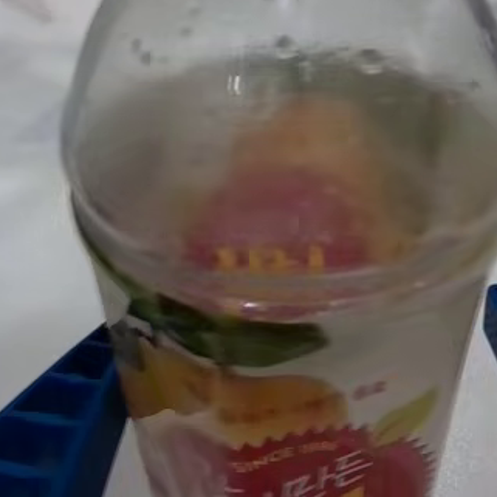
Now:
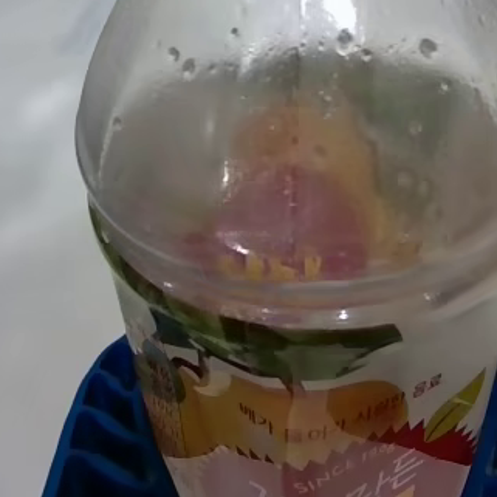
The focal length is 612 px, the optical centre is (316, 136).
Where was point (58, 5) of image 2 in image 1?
[29, 94]
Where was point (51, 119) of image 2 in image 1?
out of view
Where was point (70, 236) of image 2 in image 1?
out of view
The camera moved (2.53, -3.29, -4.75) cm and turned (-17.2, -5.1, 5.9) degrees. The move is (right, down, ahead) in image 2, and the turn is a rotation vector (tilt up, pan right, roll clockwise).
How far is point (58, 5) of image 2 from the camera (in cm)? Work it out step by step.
In image 1: (29, 94)
Lens distortion: small
With the camera's turn undone = (29, 94) rotated by (17.2, 5.1, -5.9) degrees = (66, -66)
Shift in y = -66 - 5 = -71 px
Pixels from centre = -66 - 136 = -202 px
Depth = (focal length * move down - pixels from centre * move ahead) / shift = (612 * (-3.29) - (-202) * (-4.75)) / (-71) = (-2013.48 - 959.5) / (-71) = -2972.98 / (-71) = 41.9 cm
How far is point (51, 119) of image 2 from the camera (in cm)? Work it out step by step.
In image 1: out of view, so can't triangulate
Depth by eye ≈ 35.3 cm
